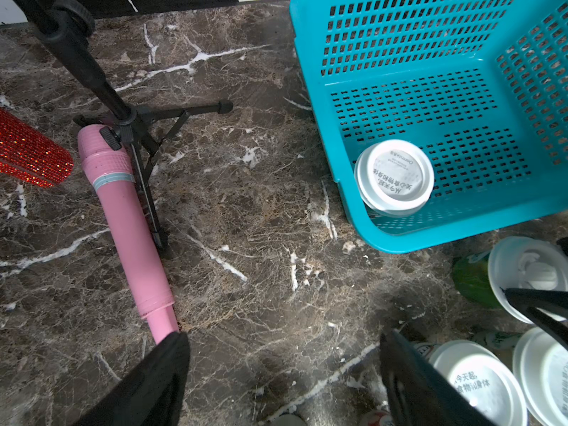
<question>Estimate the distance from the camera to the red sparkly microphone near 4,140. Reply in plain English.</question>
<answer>6.6 inches.</answer>
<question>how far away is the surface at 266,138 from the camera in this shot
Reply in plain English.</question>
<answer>About 12.2 inches.</answer>
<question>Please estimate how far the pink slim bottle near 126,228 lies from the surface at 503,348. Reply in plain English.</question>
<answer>About 14.9 inches, straight-line.</answer>
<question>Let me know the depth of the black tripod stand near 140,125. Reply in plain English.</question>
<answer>9.0 inches, roughly.</answer>
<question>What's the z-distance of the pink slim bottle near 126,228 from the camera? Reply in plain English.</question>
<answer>Maybe 9.5 inches.</answer>
